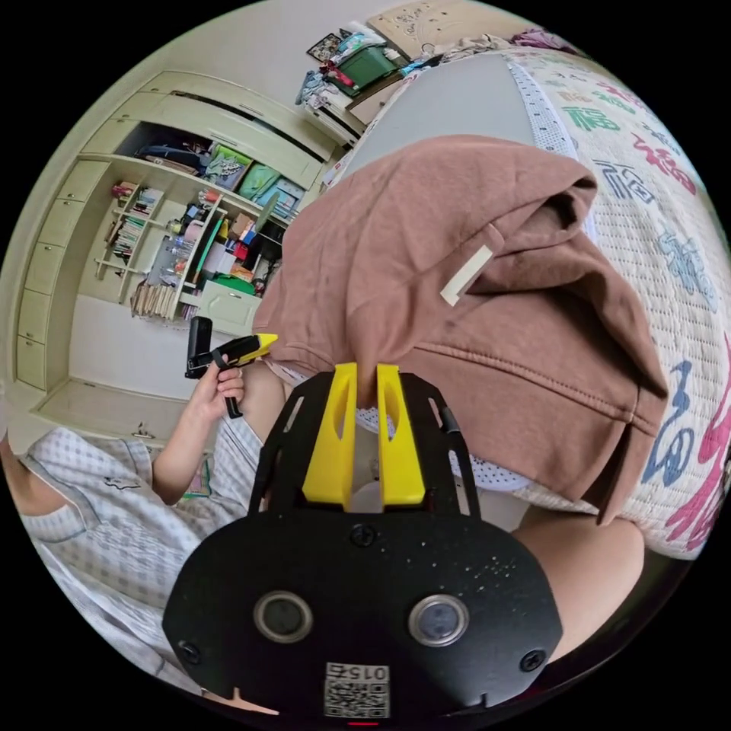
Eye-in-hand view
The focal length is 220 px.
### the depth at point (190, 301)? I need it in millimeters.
1627 mm

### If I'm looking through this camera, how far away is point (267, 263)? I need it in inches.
90.9 in

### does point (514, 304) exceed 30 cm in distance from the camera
No

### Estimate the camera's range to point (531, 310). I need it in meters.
0.146 m

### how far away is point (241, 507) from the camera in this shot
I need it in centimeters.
35.1 cm

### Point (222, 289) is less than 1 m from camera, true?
No

